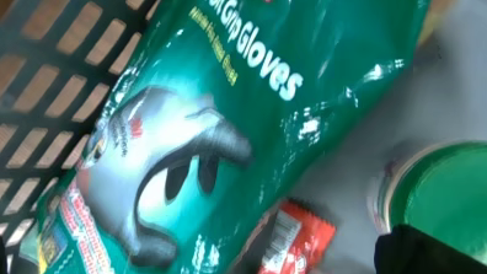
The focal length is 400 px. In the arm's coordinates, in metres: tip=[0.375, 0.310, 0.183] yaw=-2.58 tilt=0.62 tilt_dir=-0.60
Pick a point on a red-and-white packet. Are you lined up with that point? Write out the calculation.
Red-and-white packet: at (304, 232)
Going straight down, the gripper lands at: (228, 215)
Gap right in the image ≈ 0.023 m
Gap up in the image ≈ -0.026 m
Image right, in the arm's axes = (cos(yaw), sin(yaw)) = (cos(-2.58), sin(-2.58)) = (-0.846, -0.533)
Image up, in the arm's axes = (-sin(yaw), cos(yaw)) = (0.533, -0.846)
Move = gap right * image right + gap up * image up = 0.023 * (-0.846, -0.533) + (-0.026) * (0.533, -0.846) = (-0.033, 0.010) m
Target = tip + move = (0.375, 0.310) + (-0.033, 0.010) = (0.342, 0.320) m
Length of the move = sqrt((-0.033)^2 + 0.010^2) = 0.034 m
Lined up (within 0.02 m)? 0.034 >= 0.02, so no
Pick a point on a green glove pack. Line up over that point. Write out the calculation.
Green glove pack: at (277, 43)
Going straight down, the gripper lands at: (228, 215)
Gap right in the image ≈ 0.016 m
Gap up in the image ≈ 0.058 m
Image right, in the arm's axes = (cos(yaw), sin(yaw)) = (cos(-2.58), sin(-2.58)) = (-0.846, -0.533)
Image up, in the arm's axes = (-sin(yaw), cos(yaw)) = (0.533, -0.846)
Move = gap right * image right + gap up * image up = 0.016 * (-0.846, -0.533) + 0.058 * (0.533, -0.846) = (0.017, -0.058) m
Target = tip + move = (0.375, 0.310) + (0.017, -0.058) = (0.392, 0.252) m
Length of the move = sqrt(0.017^2 + (-0.058)^2) = 0.060 m
Lined up before the move (within 0.02 m)? 0.060 >= 0.02, so no
